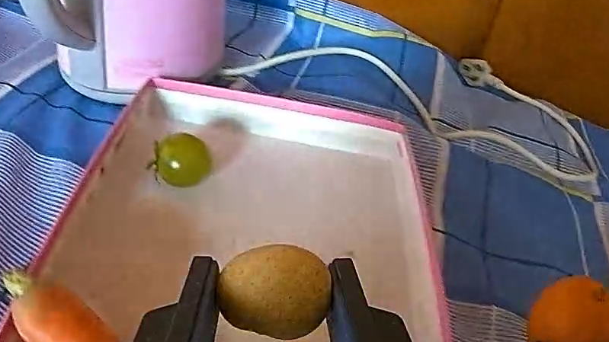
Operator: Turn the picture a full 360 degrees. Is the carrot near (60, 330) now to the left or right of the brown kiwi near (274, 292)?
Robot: Left.
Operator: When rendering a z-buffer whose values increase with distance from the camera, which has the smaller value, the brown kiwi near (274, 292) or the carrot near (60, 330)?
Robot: The brown kiwi.
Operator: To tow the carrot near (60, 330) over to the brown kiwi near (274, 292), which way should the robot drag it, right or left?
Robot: Right.
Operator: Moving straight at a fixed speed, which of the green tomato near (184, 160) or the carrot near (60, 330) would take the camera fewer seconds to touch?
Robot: The carrot.
